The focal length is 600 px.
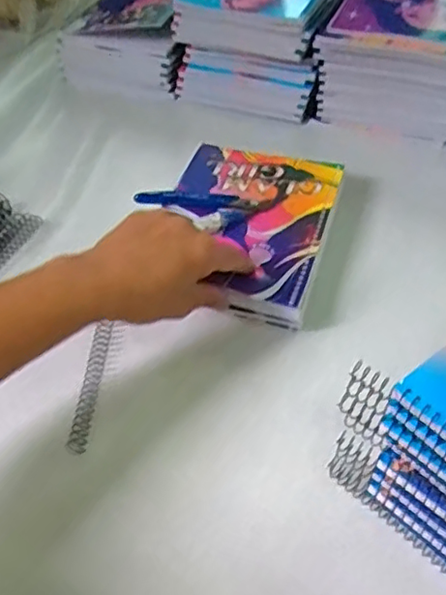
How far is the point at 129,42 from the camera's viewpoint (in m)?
0.69

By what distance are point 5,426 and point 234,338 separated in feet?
0.57

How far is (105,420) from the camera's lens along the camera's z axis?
422 millimetres

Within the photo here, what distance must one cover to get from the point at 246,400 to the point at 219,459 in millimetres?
49

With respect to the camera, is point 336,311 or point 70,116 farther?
point 70,116

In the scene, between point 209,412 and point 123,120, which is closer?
point 209,412

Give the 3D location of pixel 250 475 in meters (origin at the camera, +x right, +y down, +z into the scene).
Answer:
(0.018, 0.115, 0.391)

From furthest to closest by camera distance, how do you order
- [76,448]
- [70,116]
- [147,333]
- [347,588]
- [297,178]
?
[70,116] → [297,178] → [147,333] → [76,448] → [347,588]

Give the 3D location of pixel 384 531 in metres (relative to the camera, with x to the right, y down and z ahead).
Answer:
(0.096, 0.140, 0.358)

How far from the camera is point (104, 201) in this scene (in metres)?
0.59

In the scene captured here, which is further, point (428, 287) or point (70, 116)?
point (70, 116)

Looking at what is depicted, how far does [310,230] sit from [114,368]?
195 mm

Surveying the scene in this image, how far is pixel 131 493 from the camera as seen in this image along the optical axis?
15.19 inches

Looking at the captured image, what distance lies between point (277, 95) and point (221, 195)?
187mm

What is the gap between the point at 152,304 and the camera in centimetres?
39.2

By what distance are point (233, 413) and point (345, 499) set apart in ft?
0.31

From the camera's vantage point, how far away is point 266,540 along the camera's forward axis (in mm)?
363

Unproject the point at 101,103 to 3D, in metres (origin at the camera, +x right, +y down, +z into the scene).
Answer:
(-0.145, -0.232, 0.718)

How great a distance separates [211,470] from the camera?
0.39 m

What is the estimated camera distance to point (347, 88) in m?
0.63

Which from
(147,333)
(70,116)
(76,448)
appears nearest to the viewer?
(76,448)

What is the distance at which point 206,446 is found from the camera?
408 millimetres

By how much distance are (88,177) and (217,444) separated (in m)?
0.33
